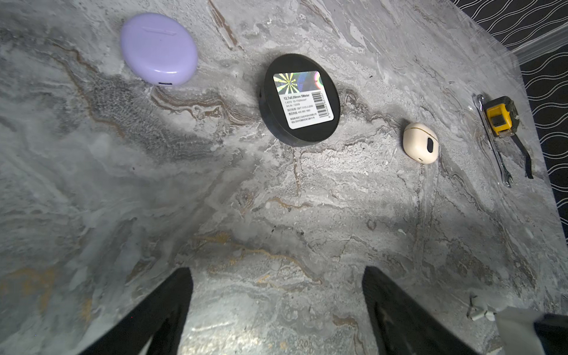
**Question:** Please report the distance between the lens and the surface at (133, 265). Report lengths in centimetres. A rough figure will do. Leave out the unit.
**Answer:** 13

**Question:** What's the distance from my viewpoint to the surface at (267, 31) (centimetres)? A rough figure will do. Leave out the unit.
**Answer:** 21

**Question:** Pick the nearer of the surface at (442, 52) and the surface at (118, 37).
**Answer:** surface at (118, 37)

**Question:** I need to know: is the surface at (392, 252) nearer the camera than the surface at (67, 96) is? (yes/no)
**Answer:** No.

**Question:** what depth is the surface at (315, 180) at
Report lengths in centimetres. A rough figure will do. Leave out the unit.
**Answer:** 20

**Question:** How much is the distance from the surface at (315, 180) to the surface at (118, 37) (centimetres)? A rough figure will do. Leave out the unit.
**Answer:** 20

